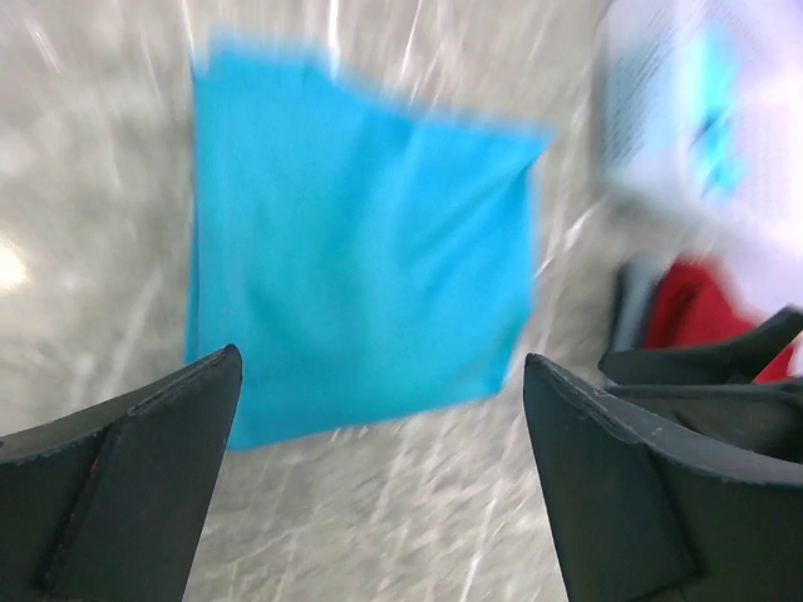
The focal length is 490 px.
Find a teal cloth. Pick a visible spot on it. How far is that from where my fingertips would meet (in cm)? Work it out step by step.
Where the fingertips would meet: pixel (380, 362), depth ≈ 14.9 cm
Teal cloth: pixel (364, 243), depth ≈ 28.9 cm
Forward = object depth − fingertip depth = 28.9 − 14.9 = 14.0 cm
Right of the fingertips ≈ -1.5 cm
Down from the fingertips ≈ -5.3 cm
Total distance = √(forward² + right² + down²) = √(14.0² + (-1.5)² + (-5.3)²) = 15.0 cm
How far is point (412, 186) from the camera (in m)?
0.297
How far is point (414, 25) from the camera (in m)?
0.347
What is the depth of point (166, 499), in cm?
10.4
